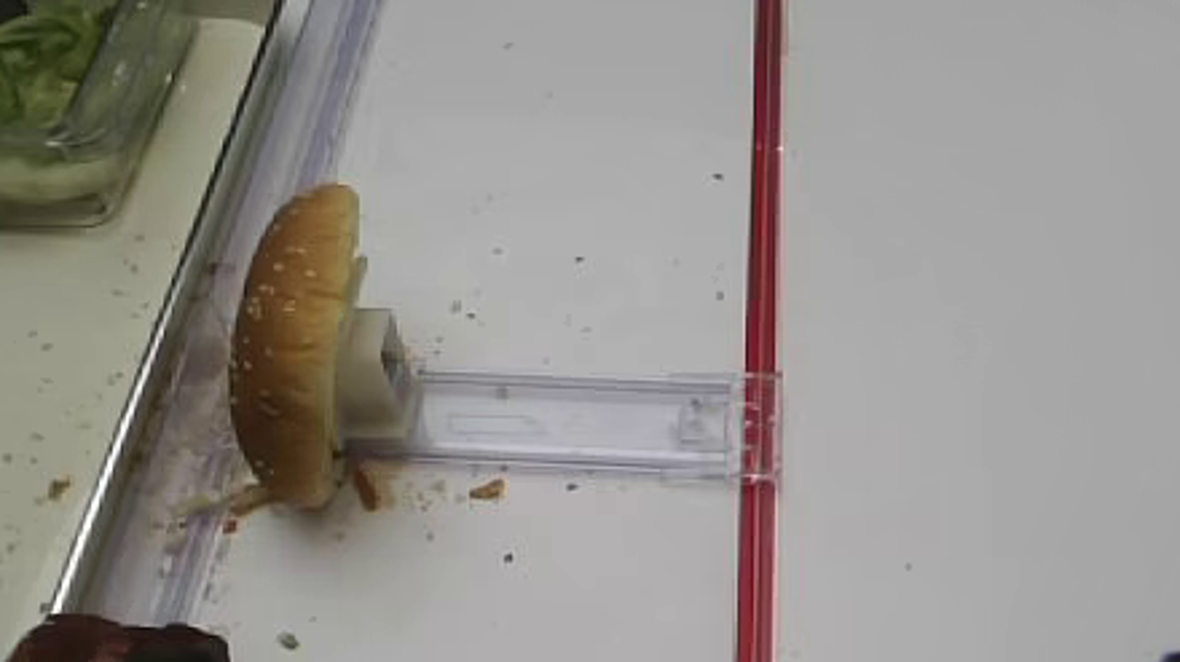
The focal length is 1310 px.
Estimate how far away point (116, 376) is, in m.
0.42
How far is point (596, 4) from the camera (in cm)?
54.0
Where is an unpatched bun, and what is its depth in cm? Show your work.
Pixel: (301, 280)
Edge pixels: (279, 500), (306, 193)
Size in pixels = sqrt((306 - 279)^2 + (500 - 193)^2) = 308 px
Actual size ≈ 8.5 cm
Depth = focal length * actual size / size in pixels = 1310 * 8.5 / 308 = 36.2 cm
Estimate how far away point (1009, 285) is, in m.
0.45
